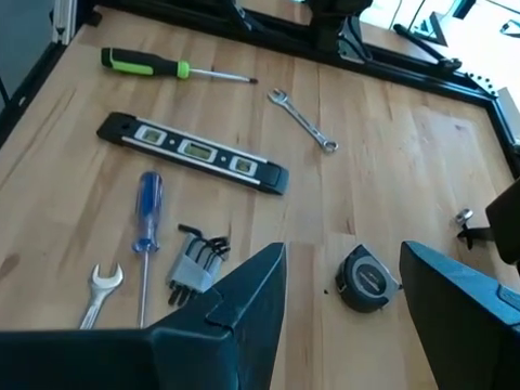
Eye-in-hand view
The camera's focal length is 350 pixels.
1. If the round tape measure is tapped gently on its right side as the camera sees it, so it shifts a bit, are the black level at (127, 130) and the round tape measure closer together or further apart afterwards?
closer together
2. Which side of the black level, right or left in the image, would need padding to protect it from a sideways knock against the round tape measure?
right
